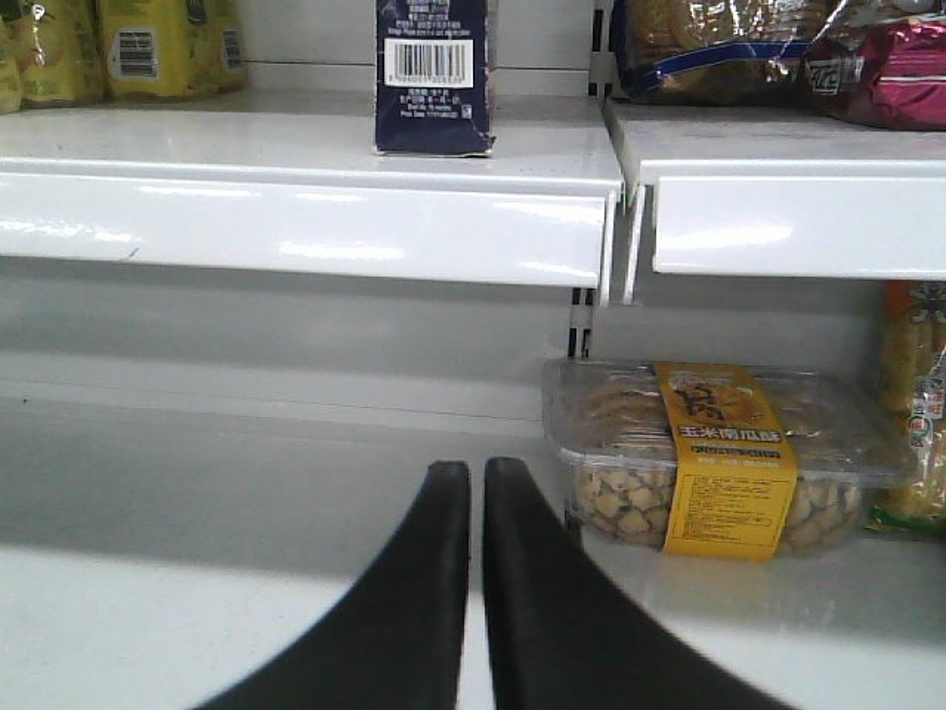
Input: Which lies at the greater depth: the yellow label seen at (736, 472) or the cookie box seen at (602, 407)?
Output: The cookie box
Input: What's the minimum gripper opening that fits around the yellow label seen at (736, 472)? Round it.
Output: Approximately 7 cm
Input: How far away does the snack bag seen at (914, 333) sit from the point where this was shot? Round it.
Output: Approximately 53 cm
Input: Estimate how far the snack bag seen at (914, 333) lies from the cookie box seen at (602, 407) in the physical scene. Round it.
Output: Approximately 23 cm
